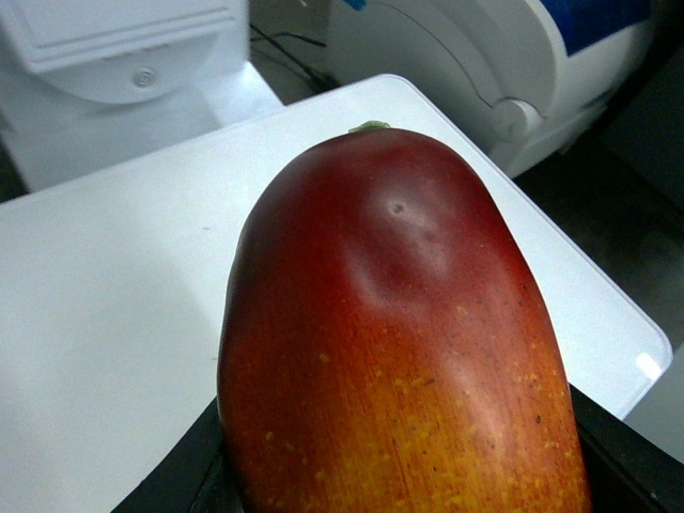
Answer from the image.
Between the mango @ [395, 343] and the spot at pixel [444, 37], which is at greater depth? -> spot at pixel [444, 37]
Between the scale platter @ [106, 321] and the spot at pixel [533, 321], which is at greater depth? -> scale platter @ [106, 321]
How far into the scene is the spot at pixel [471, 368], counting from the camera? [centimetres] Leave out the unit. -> 6.4
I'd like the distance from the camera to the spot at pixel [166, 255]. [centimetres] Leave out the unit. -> 24.7
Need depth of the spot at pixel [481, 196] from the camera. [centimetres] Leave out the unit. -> 7.9
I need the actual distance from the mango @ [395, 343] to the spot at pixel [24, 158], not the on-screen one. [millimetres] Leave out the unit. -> 326
